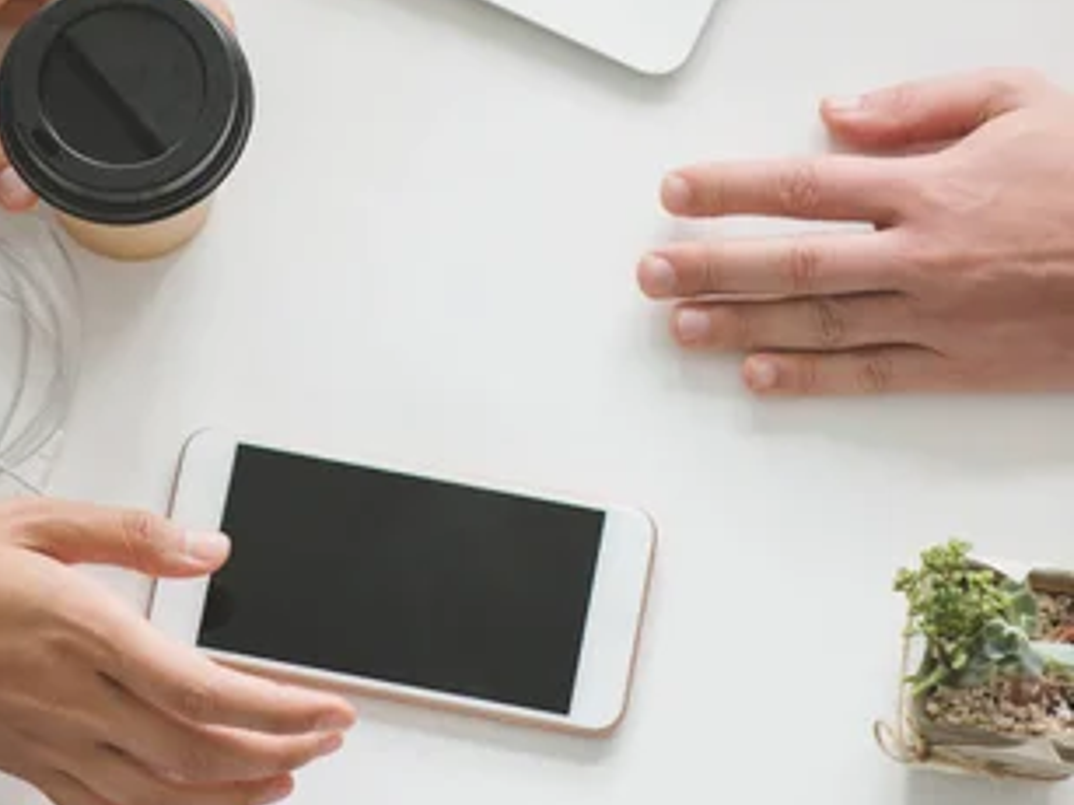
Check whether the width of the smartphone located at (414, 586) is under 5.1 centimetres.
no
